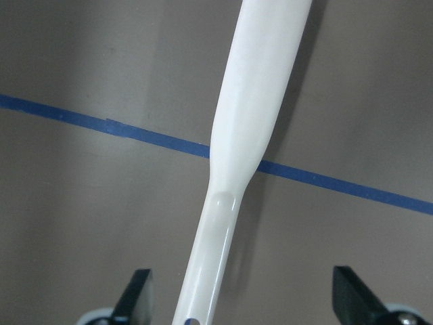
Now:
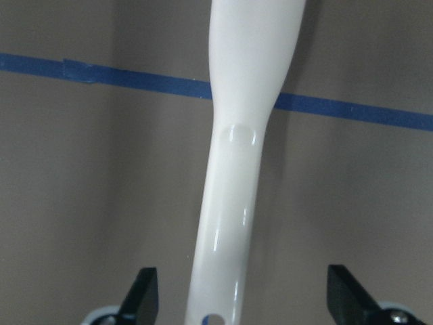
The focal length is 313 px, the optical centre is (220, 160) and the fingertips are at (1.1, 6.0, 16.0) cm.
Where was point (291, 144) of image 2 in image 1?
[267, 198]
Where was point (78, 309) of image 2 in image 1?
[77, 309]
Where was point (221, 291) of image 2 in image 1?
[200, 302]
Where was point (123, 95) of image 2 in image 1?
[146, 149]
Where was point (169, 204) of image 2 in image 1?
[170, 234]
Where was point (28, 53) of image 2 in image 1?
[81, 111]
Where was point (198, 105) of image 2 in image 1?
[200, 162]
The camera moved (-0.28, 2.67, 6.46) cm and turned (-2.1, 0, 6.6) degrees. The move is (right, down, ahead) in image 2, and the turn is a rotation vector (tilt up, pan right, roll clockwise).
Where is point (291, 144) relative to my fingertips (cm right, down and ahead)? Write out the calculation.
Same point in image 1: (267, 198)
Lens distortion: small
Without the rotation = (267, 198) rotated by (2.1, 0, -6.6) degrees = (270, 181)
Disparity in y = 181 − 144 = 37 px
Pixels from centre = 181 − 160 = 21 px
Depth = (focal length × move down − pixels from centre × move ahead) ÷ disparity = (313 × 2.67 − 21 × 6.46) ÷ 37 = (835.71 − 135.66) ÷ 37 = 700.05 ÷ 37 = 18.9 cm
Right of the camera = (x − centre x) × depth ÷ focal length = (291 − 220) × 18.9 ÷ 313 = 4.3 cm
Down from the camera = (y − centre y) × depth ÷ focal length = (144 − 160) × 18.9 ÷ 313 = -1.0 cm
From the fingertips = (right, down, depth) − fingertips = (4.3, -1.0, 18.9) − (1.1, 6.0, 16.0) = (3.2, -7.0, 2.9) cm
Would closing now pinch that exact spot? no
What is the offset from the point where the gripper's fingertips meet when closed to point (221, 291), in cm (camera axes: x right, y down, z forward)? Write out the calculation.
Same point in image 1: (200, 302)
Lens distortion: small
Without the rotation = (200, 302) rotated by (2.1, 0, -6.6) degrees = (216, 290)
Disparity in x = 216 − 221 = -5 px, too small to triangulate
Depth by eye ≈ 13.0 cm
Right of the camera = (x − centre x) × depth ÷ focal length = (221 − 220) × 13.0 ÷ 313 = 0.0 cm
Down from the camera = (y − centre y) × depth ÷ focal length = (291 − 160) × 13.0 ÷ 313 = 5.4 cm
From the fingertips = (right, down, depth) − fingertips = (0.0, 5.4, 13.0) − (1.1, 6.0, 16.0) = (-1.1, -0.6, -3.0) cm
Would closing now pinch that exact spot? maybe
